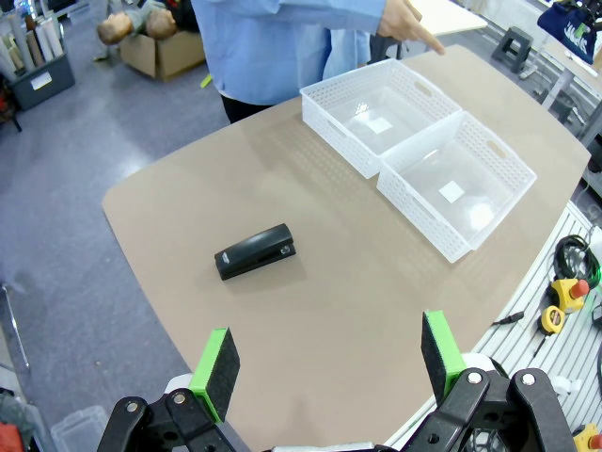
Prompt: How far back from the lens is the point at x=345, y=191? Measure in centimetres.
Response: Depth: 59.9 centimetres.

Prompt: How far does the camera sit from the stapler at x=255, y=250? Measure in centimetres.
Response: About 47.6 centimetres from the camera.

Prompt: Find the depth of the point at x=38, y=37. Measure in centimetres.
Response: Roughly 158.5 centimetres.

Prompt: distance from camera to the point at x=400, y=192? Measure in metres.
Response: Somewhere near 0.552 metres.

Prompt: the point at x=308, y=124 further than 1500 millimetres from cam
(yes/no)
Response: no

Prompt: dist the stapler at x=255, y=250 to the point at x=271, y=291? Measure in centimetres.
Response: Somewhere around 6.6 centimetres.

